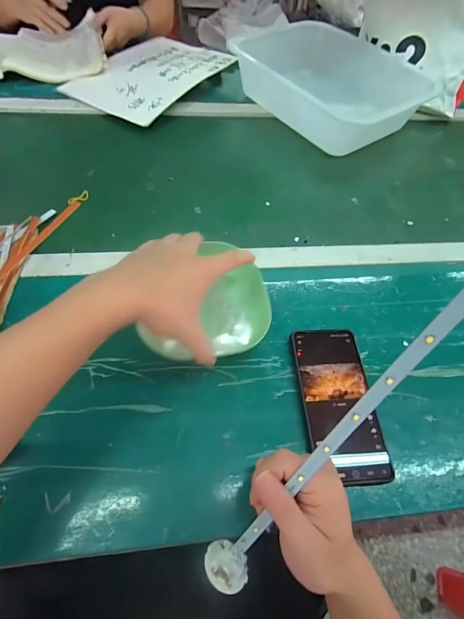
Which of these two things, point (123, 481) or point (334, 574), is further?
point (123, 481)

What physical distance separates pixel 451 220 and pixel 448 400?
348 mm

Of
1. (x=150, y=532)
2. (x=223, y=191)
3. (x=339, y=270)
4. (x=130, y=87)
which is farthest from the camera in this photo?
(x=130, y=87)

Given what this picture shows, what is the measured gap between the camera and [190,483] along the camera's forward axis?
1.014 ft

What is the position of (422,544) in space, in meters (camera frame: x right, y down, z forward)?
(0.554, 0.682, 0.952)

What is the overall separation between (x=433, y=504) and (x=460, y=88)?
87.6 centimetres

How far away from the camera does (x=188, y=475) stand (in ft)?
1.02

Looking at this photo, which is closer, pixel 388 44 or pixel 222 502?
pixel 222 502

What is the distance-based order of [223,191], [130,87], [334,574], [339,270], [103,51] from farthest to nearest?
1. [103,51]
2. [130,87]
3. [223,191]
4. [339,270]
5. [334,574]

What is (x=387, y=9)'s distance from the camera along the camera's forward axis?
70.7 cm

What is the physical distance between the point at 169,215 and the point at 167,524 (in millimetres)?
418

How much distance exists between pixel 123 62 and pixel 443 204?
2.501 feet

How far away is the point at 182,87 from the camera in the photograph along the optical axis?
71.5cm

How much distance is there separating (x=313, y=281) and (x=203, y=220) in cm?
20.2

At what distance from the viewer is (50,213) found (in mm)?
493

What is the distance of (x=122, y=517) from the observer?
0.29 m

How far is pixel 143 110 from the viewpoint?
0.67 m

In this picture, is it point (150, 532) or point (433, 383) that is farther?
point (433, 383)

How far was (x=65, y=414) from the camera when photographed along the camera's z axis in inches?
13.14

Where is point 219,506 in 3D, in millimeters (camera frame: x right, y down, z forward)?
(-12, 180, 301)

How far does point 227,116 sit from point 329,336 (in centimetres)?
55.4

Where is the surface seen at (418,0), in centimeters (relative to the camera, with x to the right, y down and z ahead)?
(37.9, -62.8, 66.7)

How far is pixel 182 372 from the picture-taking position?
14.50 inches
